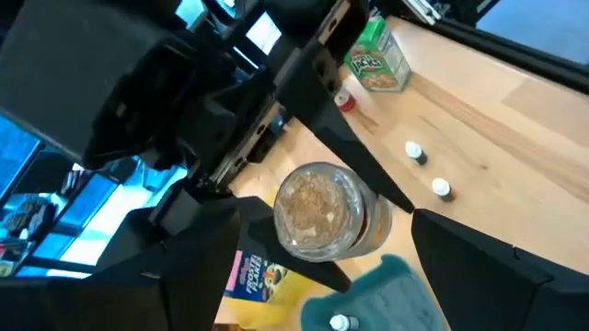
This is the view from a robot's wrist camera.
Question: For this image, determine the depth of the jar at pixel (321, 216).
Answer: 11.5 cm

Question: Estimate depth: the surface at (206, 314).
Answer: 8.0 cm

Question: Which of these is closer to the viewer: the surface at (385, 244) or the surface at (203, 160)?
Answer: the surface at (203, 160)

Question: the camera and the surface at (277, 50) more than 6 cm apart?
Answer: yep

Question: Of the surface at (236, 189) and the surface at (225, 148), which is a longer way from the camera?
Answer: the surface at (236, 189)

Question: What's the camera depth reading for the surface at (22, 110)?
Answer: 8.4 cm

